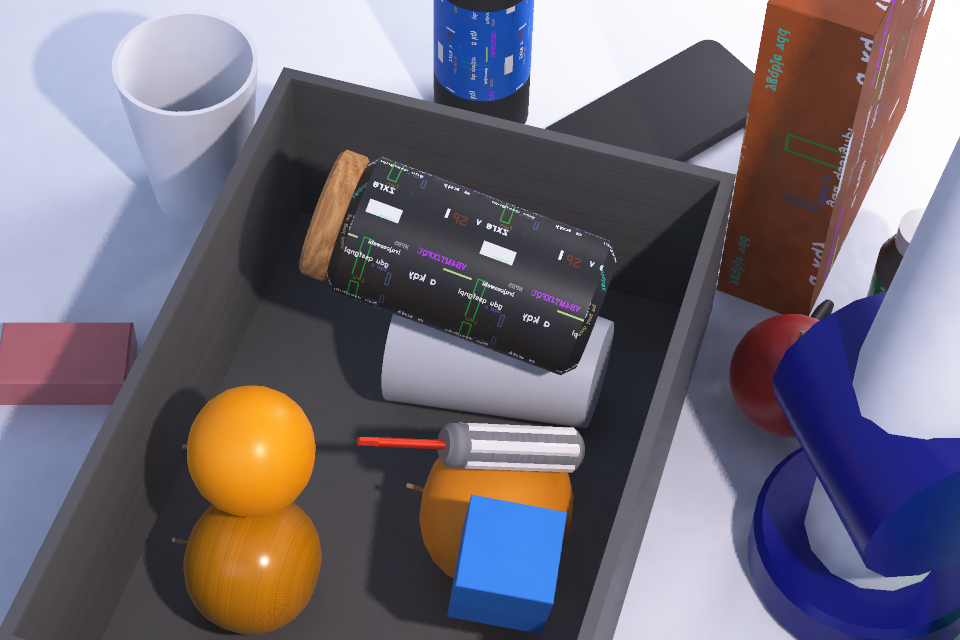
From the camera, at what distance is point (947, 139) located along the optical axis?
4.207ft

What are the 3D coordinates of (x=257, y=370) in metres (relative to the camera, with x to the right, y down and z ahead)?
(-0.127, 0.029, 1.163)

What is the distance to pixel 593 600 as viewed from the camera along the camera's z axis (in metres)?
0.944

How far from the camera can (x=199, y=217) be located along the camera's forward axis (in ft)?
4.014

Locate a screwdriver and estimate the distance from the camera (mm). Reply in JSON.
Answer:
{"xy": [498, 447], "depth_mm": 1003}

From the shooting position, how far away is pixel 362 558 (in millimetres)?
1090

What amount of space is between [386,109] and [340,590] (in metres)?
0.268

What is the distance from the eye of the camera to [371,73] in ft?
4.293

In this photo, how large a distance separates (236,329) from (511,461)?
22.4 cm

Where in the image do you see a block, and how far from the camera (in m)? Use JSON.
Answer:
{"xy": [65, 362], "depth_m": 1.139}

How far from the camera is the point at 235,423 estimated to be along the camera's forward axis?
0.983m

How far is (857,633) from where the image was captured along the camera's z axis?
3.397 feet

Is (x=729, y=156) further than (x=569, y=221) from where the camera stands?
Yes

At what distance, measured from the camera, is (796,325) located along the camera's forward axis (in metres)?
1.115

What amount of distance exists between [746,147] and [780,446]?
170 millimetres

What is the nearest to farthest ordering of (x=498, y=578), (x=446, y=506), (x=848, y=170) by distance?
(x=498, y=578) < (x=446, y=506) < (x=848, y=170)

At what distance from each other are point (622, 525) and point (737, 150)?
37.8cm

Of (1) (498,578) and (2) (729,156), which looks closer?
(1) (498,578)

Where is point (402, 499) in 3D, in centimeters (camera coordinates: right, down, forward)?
(-4.2, 9.8, 111.3)
